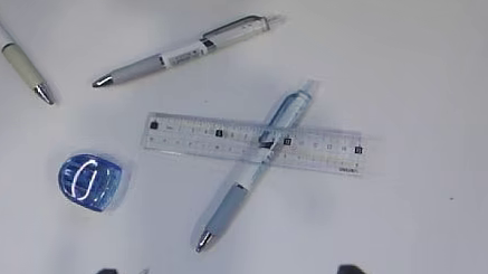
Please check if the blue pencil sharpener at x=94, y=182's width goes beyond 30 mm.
Yes.
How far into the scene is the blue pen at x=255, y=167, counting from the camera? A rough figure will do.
About 39 cm.
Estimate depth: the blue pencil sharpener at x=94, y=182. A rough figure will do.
About 38 cm.
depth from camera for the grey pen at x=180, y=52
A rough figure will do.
About 40 cm.
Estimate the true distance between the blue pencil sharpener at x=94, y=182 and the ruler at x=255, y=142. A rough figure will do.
About 12 cm.
